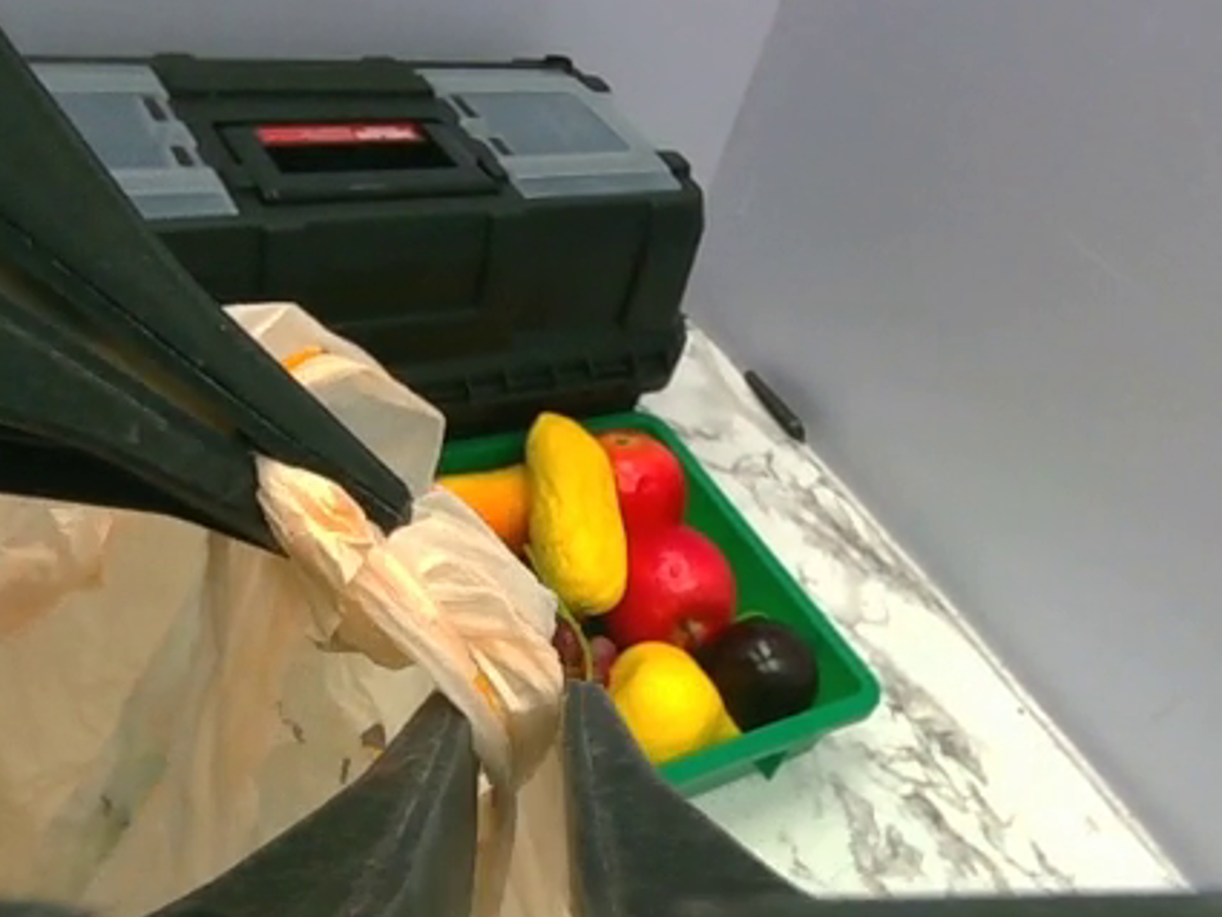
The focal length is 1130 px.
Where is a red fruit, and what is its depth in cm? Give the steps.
Pixel: (682, 584)
Endpoints: (626, 585), (733, 590)
Size in pixels = sqrt((733 - 626)**2 + (590 - 585)**2) = 107 px
True size ~ 6.2 cm
Depth = focal length * true size / size in pixels = 1130 * 6.2 / 107 = 65.5 cm
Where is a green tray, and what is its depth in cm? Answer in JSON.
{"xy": [766, 584], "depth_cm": 65.4}
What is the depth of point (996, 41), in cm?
66.5
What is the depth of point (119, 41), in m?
0.610
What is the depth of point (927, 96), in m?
0.716
